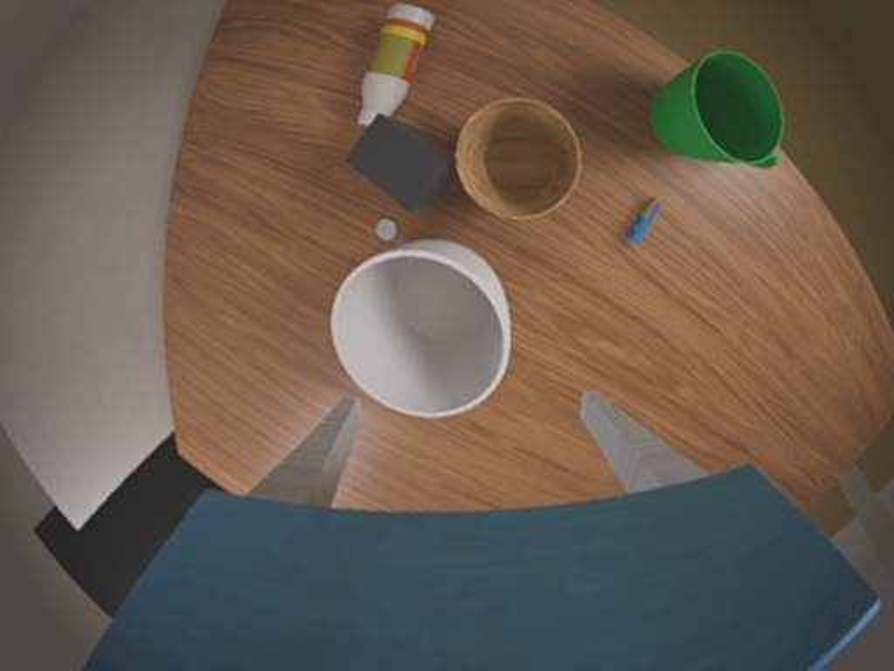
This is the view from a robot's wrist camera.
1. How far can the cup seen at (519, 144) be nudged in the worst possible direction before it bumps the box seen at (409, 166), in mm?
5
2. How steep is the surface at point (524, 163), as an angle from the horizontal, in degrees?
0
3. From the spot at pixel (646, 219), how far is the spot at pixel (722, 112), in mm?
143
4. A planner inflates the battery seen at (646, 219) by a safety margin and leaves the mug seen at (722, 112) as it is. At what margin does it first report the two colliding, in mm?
51
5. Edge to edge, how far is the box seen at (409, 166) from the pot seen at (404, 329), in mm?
26
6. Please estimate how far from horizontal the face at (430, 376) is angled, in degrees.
82
